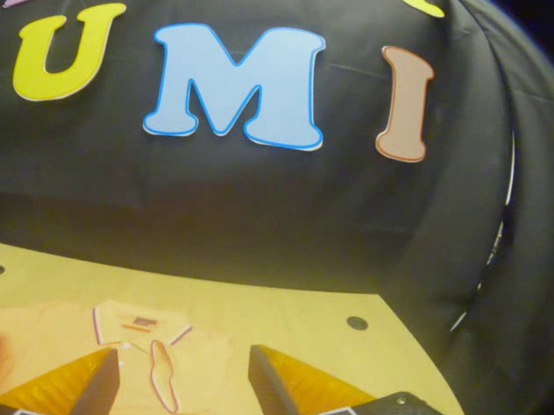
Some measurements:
- How far from the camera would you say the spot at 250,316 is?
- 520 millimeters
- How far does the spot at 297,154 sit from the spot at 181,154?
- 232 millimeters
- Need to know the nearer one: the spot at 297,154 or the spot at 139,309.
- The spot at 139,309
